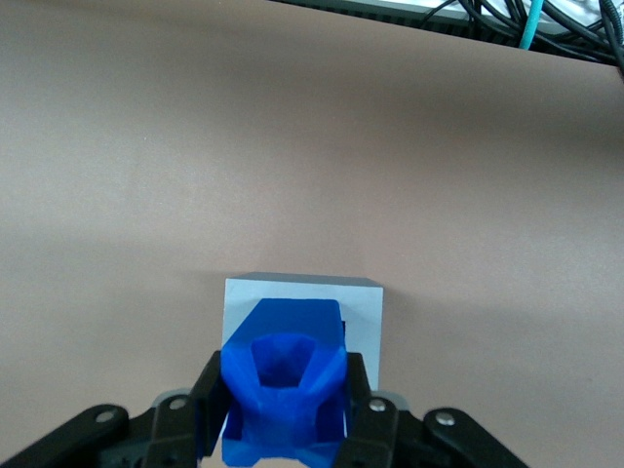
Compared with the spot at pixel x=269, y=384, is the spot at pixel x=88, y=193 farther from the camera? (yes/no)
yes

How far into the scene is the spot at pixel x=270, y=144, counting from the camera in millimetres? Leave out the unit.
298

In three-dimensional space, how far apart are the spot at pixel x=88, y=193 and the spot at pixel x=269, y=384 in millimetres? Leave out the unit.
246

